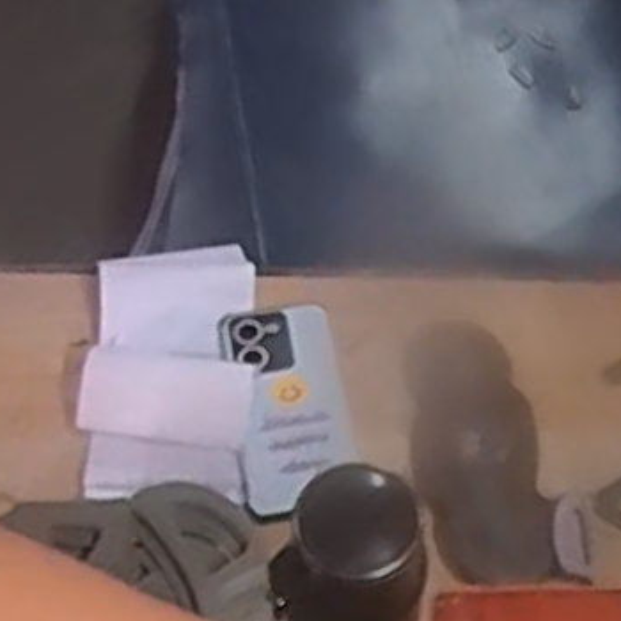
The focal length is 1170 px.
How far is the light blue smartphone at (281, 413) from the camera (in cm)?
83.4
